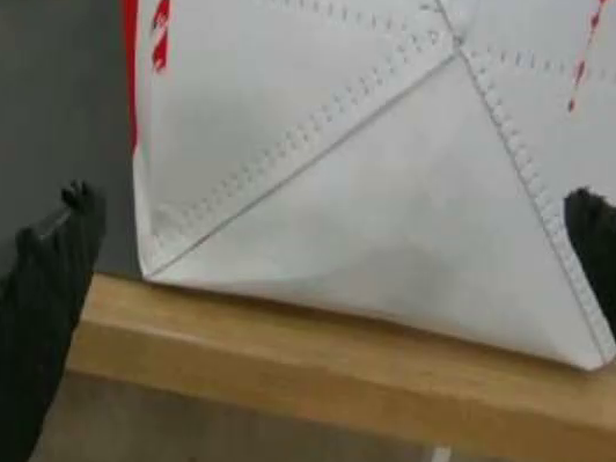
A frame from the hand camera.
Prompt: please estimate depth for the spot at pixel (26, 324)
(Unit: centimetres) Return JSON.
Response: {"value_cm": 9.6}

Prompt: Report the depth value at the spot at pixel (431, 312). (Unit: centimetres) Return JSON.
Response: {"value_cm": 23.1}

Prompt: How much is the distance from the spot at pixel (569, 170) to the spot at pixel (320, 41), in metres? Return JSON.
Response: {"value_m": 0.097}

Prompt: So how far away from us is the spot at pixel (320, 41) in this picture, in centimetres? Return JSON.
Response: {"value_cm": 19.5}

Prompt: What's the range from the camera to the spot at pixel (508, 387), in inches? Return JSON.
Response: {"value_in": 9.7}

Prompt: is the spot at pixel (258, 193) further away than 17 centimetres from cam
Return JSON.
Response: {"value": true}

